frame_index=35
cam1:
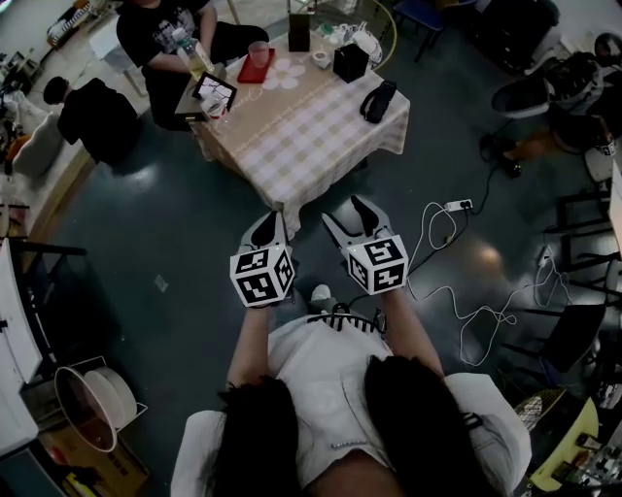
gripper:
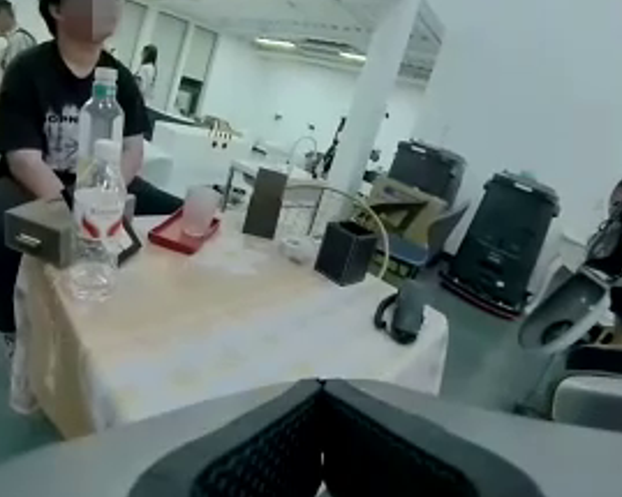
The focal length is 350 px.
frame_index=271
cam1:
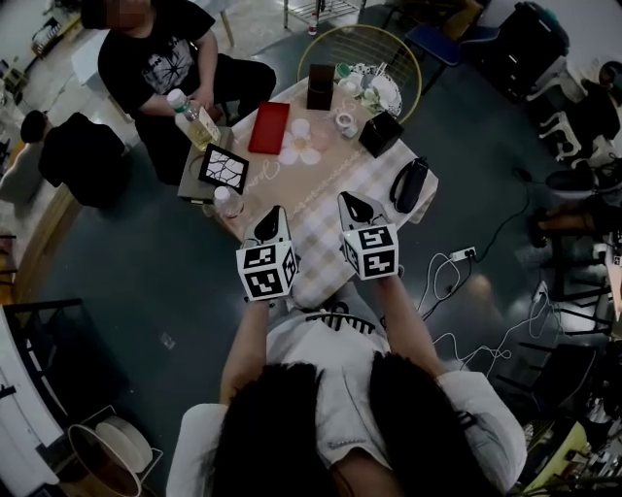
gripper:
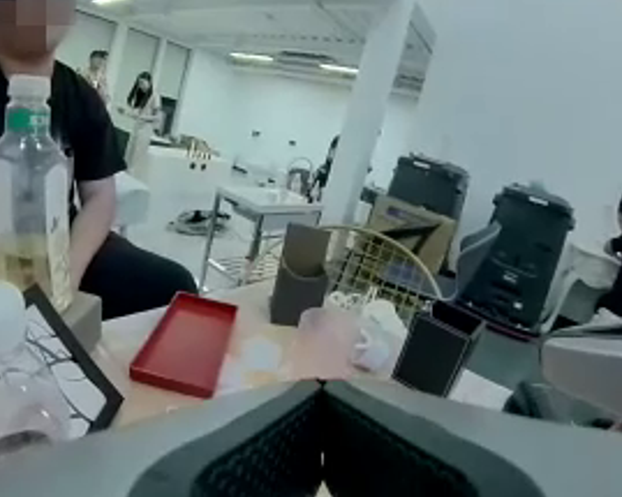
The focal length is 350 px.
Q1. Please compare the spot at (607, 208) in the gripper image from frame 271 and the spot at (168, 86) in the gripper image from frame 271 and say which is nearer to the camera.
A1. spot at (607, 208) in the gripper image from frame 271

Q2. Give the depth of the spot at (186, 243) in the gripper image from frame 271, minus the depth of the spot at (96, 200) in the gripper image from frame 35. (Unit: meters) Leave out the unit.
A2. 2.70

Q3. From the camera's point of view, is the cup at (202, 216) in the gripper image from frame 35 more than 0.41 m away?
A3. yes

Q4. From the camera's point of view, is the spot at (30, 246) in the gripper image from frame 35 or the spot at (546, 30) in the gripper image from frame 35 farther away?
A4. spot at (546, 30) in the gripper image from frame 35

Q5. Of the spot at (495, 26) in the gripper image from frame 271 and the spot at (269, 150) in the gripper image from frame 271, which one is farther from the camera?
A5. spot at (269, 150) in the gripper image from frame 271

